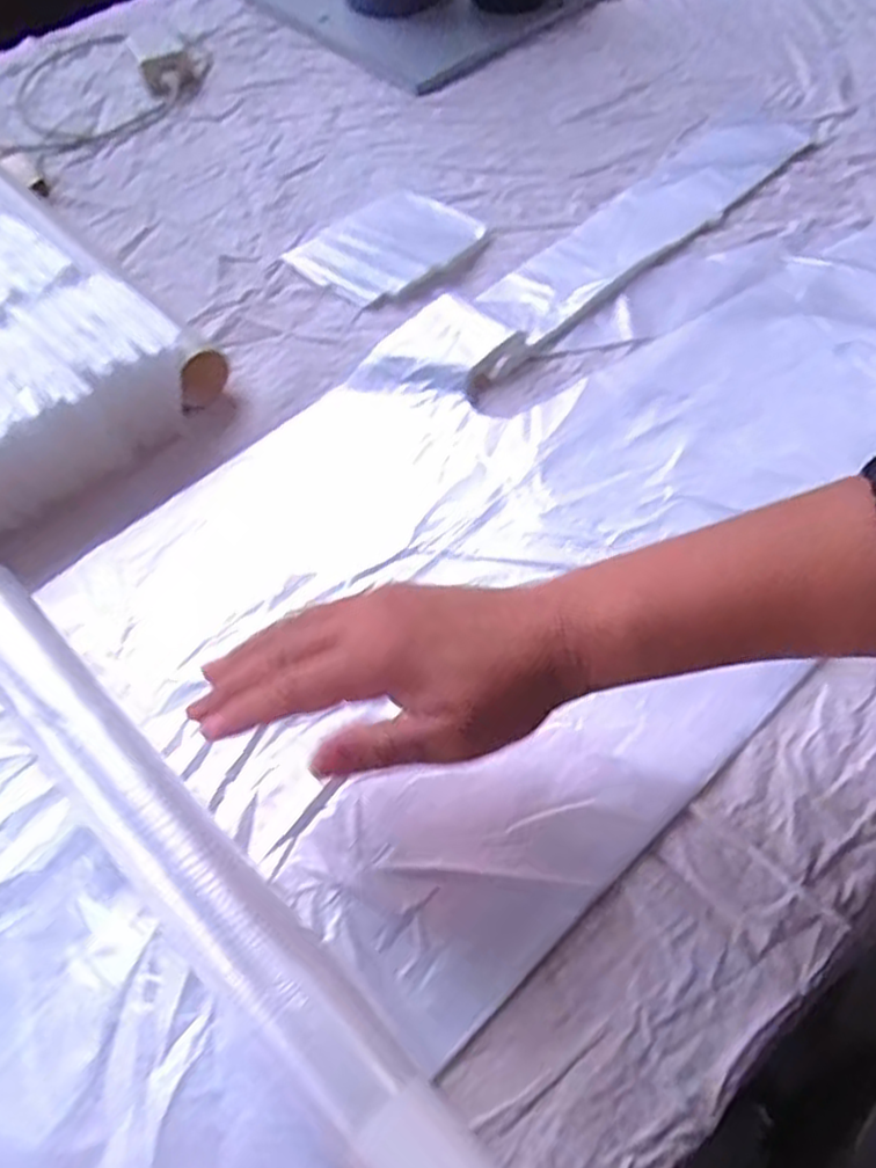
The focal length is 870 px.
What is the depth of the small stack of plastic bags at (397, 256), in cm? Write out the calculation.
Opposite edges: (282, 258), (487, 229)
Actual span ≈ 14.3 cm
Span in pixels = √((487 - 282)² + (258 - 229)²) = 207 px
Depth = focal length × actual span / span in pixels = 870 × 14.3 / 207 = 60.1 cm
